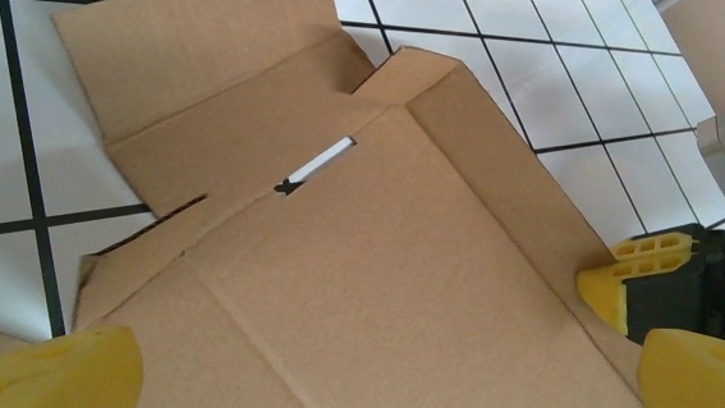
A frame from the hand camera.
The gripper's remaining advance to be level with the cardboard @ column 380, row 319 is 114 millimeters.
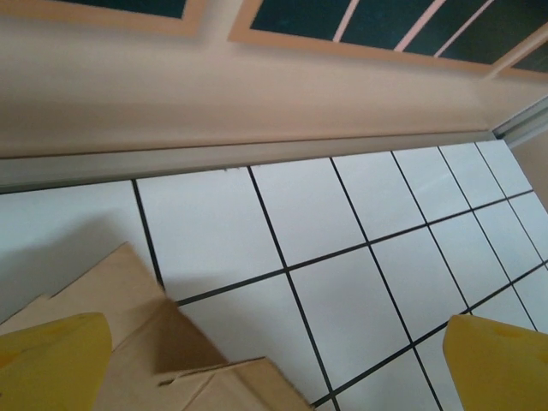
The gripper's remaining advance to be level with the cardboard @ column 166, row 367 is 70 millimeters.
